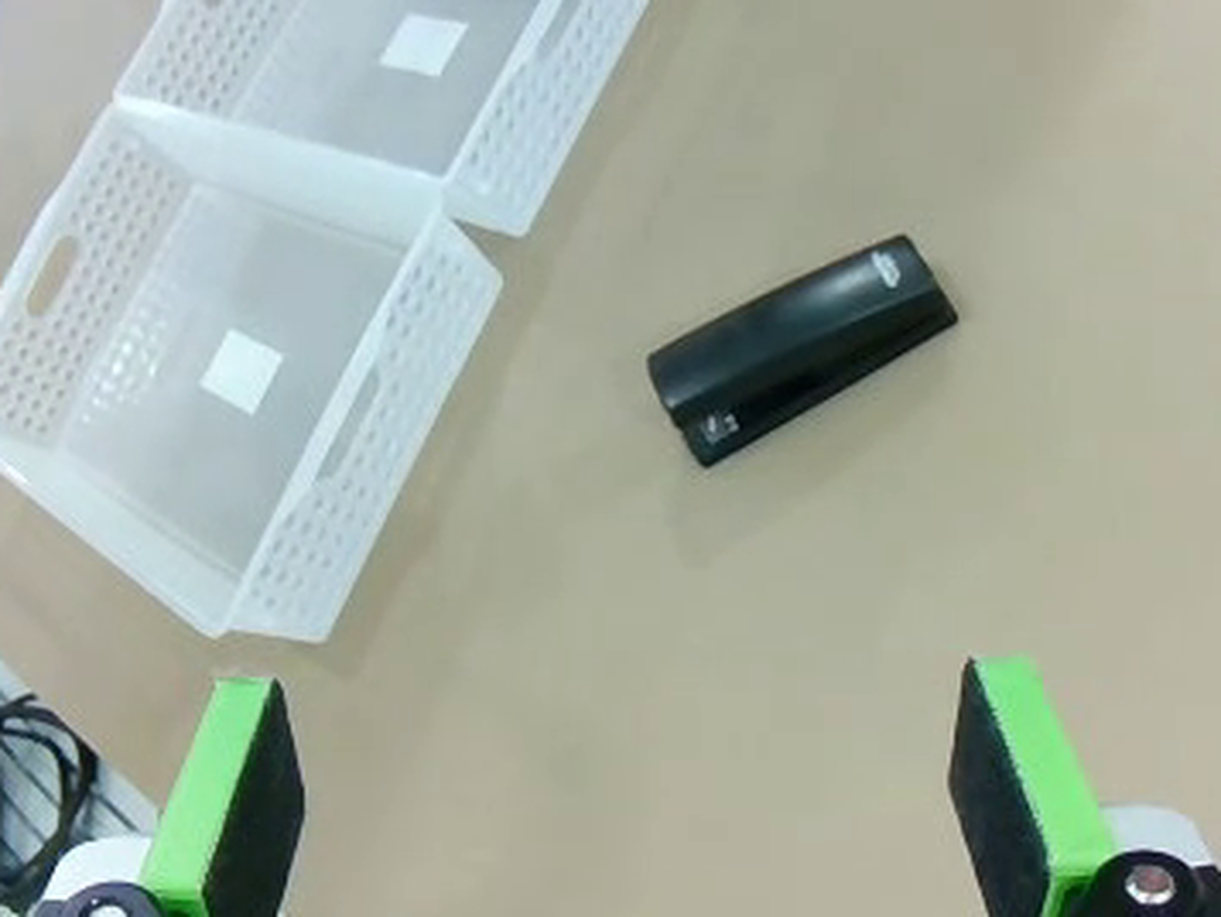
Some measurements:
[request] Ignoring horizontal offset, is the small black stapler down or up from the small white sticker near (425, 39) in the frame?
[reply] Down
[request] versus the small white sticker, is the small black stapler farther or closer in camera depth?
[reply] Closer
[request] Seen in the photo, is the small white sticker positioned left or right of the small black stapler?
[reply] Left
